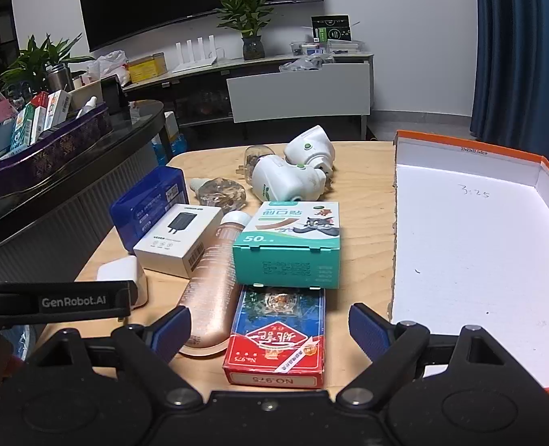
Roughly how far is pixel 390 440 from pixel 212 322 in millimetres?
160

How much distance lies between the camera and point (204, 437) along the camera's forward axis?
42 mm

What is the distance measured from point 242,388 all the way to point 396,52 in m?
1.74

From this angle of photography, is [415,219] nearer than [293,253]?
No

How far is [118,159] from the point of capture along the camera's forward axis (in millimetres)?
426

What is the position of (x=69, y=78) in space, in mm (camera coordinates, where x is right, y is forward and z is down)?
(-498, 544, -362)

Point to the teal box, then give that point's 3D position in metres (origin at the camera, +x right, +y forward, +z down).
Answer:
(288, 243), at (0.008, 0.182, 0.012)

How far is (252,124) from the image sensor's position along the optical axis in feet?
5.60

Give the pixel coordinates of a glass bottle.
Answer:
(221, 192)

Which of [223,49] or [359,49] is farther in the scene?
[223,49]

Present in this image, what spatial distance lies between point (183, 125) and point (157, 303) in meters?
1.32

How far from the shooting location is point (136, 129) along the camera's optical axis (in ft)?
1.55

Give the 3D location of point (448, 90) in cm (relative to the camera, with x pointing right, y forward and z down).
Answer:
(103.2, 143.2, -80.0)

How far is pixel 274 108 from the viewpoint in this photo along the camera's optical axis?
120.9 cm

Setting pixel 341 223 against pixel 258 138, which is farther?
pixel 258 138

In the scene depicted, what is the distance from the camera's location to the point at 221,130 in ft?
5.55

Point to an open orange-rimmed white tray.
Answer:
(469, 237)

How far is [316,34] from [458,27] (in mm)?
829

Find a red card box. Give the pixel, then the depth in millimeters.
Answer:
(278, 340), 166 millimeters

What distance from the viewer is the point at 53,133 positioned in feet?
1.12

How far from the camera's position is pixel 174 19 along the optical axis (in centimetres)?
128.7
